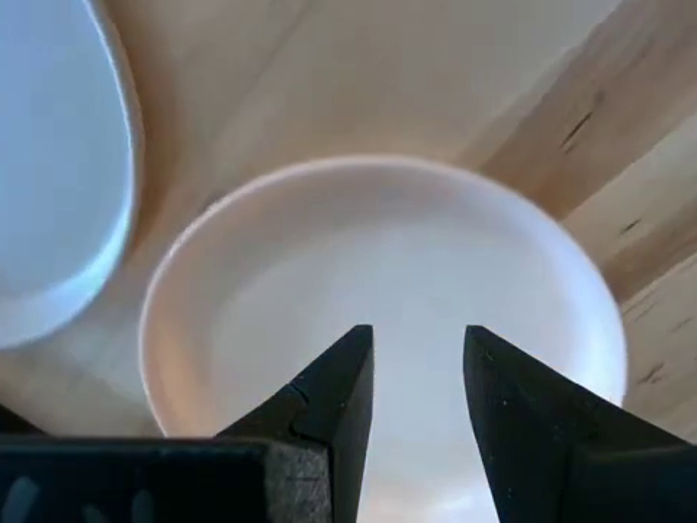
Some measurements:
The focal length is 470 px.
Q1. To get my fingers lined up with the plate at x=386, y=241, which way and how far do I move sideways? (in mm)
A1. 9mm to the left

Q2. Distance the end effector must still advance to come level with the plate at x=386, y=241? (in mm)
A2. ~75mm

